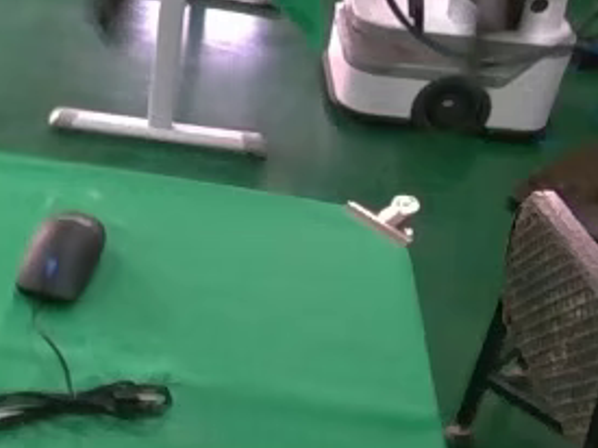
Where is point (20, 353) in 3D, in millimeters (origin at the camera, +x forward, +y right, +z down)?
(614, -185, 86)

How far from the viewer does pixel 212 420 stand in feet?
1.969

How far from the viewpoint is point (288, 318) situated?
0.679m

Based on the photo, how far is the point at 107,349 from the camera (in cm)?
62.9

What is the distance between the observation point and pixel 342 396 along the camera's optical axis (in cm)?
63.2

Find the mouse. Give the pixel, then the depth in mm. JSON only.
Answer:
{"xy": [61, 255], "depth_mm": 666}

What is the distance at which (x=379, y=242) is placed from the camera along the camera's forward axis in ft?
2.473

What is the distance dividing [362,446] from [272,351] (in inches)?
3.54

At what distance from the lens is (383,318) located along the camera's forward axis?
2.274 ft

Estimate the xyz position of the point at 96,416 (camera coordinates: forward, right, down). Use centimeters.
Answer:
(58.7, -12.7, 12.1)

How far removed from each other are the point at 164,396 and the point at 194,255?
0.464 feet

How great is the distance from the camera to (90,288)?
671 mm

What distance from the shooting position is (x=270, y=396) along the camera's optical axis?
62.2 centimetres
